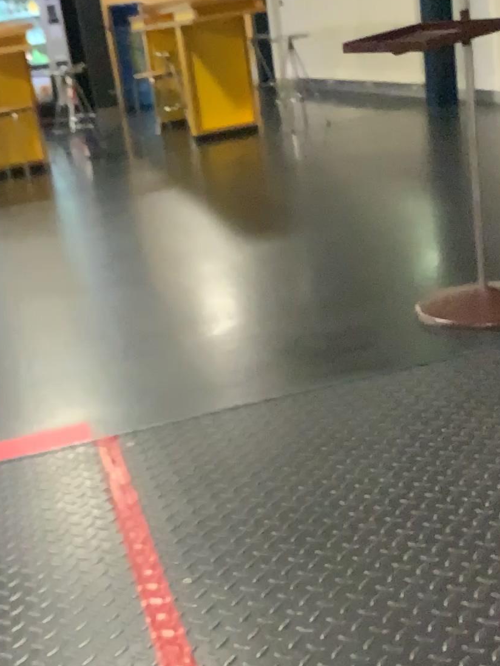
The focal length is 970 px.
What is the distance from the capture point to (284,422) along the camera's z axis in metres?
1.98

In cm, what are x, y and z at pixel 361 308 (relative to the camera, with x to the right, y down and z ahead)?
(30, -6, 263)

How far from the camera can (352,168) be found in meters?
4.73

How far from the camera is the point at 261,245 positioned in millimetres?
3470

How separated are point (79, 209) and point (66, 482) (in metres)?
2.98

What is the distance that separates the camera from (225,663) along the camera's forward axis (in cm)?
127

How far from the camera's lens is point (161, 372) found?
7.75ft

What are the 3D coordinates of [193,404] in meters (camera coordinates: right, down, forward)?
(-0.12, 0.16, 2.14)

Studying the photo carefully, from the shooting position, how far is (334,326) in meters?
2.51

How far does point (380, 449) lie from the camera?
1.82 m

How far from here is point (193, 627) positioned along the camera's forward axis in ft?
4.46

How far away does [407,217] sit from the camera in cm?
357

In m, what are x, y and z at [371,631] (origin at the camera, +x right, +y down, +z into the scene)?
(0.16, 0.40, 1.30)
